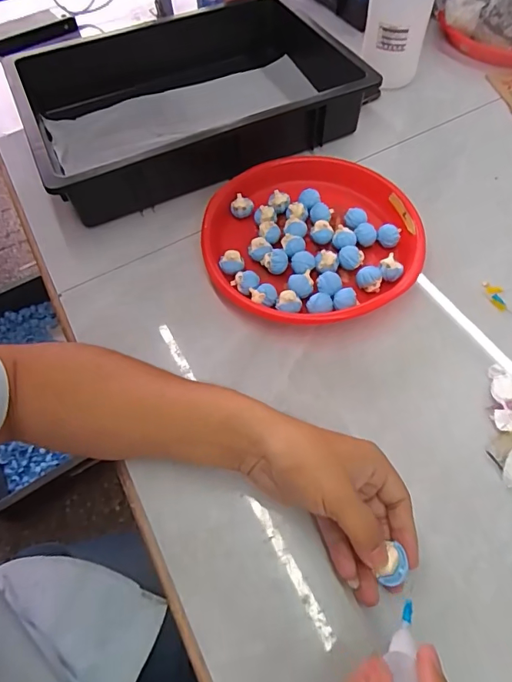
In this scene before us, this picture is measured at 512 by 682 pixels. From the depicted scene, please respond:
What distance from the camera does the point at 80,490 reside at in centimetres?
113.5

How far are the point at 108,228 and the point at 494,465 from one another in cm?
49.8

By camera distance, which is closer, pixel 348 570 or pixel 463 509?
pixel 348 570

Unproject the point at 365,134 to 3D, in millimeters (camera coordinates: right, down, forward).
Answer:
(165, -311, 648)

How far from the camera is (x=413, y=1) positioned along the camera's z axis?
0.58 metres

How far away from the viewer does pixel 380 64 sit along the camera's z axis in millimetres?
654

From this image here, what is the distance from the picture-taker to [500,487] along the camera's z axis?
1.349 feet

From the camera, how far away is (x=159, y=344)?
0.51 meters

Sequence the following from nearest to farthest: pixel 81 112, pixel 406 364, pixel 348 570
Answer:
pixel 348 570, pixel 406 364, pixel 81 112

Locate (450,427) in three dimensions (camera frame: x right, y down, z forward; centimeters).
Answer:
(18.2, 7.7, 44.1)

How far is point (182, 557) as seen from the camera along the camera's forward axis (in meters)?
0.40

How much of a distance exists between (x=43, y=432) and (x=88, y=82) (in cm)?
54.2

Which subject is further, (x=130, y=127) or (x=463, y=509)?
(x=130, y=127)

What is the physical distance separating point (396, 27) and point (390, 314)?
1.436 ft

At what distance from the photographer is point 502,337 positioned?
480 millimetres

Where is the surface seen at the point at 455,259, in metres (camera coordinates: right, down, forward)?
(0.237, -0.099, 0.529)

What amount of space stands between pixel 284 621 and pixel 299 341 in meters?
0.24

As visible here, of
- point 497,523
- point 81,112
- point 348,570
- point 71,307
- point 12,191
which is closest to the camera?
point 348,570

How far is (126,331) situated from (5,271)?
1125 millimetres

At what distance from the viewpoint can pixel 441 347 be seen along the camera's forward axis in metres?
0.48

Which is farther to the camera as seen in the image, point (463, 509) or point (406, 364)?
point (406, 364)

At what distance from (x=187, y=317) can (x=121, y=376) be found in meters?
0.13

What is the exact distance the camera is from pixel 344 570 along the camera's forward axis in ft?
1.20
